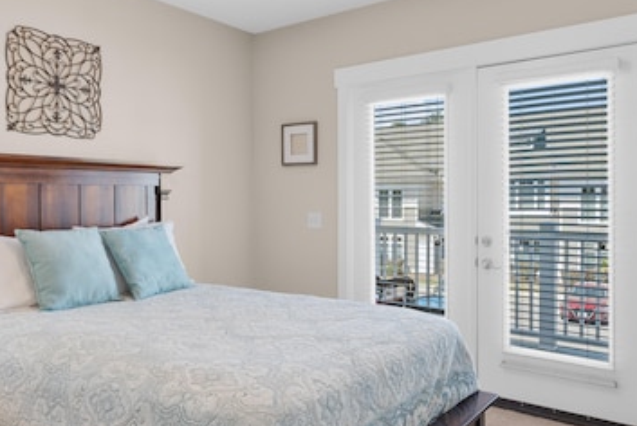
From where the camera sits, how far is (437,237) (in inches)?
152

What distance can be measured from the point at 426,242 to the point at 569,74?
132cm

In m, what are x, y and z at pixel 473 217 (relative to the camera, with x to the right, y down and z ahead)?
(0.97, 0.03, 3.68)

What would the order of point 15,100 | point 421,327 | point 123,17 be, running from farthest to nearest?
point 123,17
point 15,100
point 421,327

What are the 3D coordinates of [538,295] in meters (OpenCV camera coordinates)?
(1.29, 0.49, 3.48)

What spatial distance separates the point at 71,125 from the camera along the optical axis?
340 centimetres

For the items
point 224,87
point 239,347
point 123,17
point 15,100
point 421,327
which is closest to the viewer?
point 239,347

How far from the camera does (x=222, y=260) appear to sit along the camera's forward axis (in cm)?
449

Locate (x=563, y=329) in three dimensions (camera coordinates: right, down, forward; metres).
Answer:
(1.41, 0.68, 3.41)

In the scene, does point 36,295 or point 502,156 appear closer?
point 36,295

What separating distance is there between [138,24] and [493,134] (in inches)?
95.1

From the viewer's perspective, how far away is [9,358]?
6.76 ft

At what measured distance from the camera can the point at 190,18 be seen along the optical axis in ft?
13.8

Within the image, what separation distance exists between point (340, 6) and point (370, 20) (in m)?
0.24

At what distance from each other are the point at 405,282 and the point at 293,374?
2404mm

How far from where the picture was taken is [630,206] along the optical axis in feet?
10.5

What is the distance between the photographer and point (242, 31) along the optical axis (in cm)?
470

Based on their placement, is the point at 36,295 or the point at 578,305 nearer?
the point at 36,295

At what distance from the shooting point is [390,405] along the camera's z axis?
6.49ft

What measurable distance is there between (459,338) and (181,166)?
233cm

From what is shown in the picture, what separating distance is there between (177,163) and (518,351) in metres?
2.60

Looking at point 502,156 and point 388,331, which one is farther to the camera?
point 502,156

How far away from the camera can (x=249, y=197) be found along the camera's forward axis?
4.76 m
